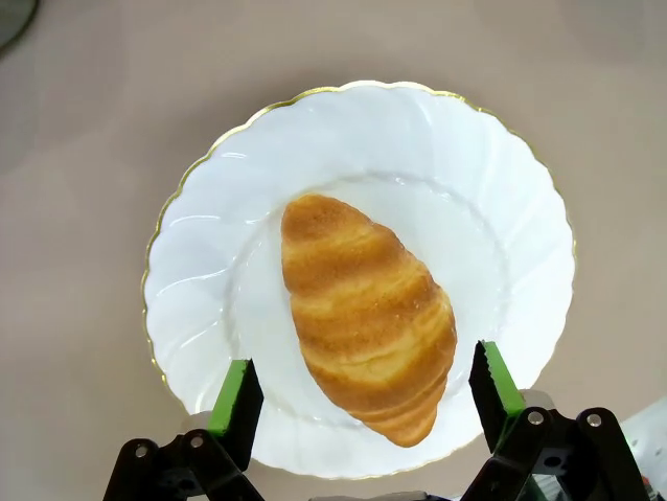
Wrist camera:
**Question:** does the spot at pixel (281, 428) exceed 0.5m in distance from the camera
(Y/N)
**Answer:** N

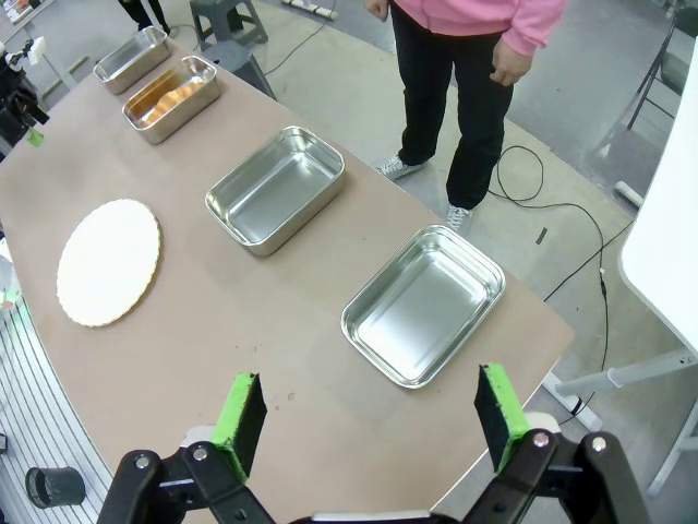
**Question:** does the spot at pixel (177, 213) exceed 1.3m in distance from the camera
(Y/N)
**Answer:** N

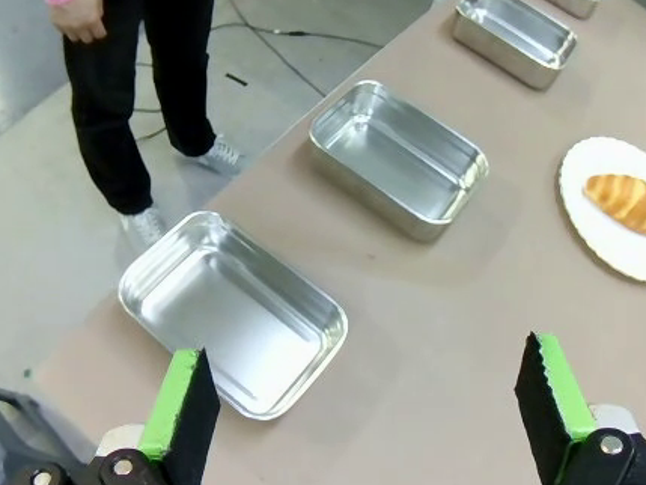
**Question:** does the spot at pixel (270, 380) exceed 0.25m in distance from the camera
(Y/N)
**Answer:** Y

